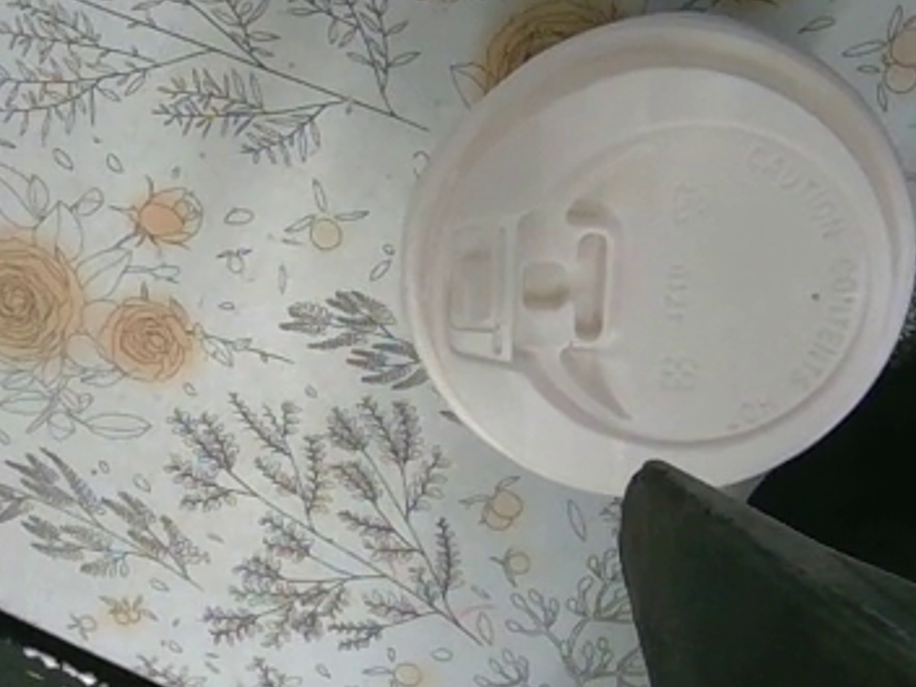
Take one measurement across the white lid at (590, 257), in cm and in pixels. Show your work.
Real size ≈ 8.5 cm
Edge pixels: (407, 271), (910, 235)
Size in the image = √((910 - 407)² + (271 - 235)²) = 504 px
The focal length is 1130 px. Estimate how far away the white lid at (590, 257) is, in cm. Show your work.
Depth = focal length · real size / size in the image = 1130 · 8.5 / 504 = 19.1 cm
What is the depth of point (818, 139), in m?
0.183
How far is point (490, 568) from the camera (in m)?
0.353
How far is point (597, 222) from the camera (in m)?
0.196
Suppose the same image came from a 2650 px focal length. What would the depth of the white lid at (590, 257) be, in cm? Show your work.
Depth = focal length · real size / size in the image = 2650 · 8.5 / 504 = 44.7 cm
